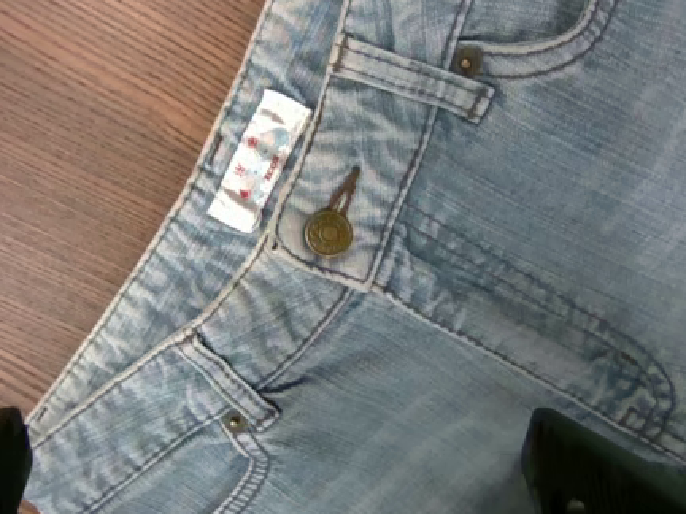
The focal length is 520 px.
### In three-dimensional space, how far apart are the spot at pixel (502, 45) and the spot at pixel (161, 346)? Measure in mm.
Approximately 176 mm.

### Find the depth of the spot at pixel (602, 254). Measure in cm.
21.4 cm from the camera.

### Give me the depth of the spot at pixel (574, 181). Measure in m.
Maybe 0.203 m.

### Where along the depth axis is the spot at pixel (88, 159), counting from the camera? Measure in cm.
Around 18.7 cm.

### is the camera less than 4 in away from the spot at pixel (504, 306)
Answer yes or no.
no

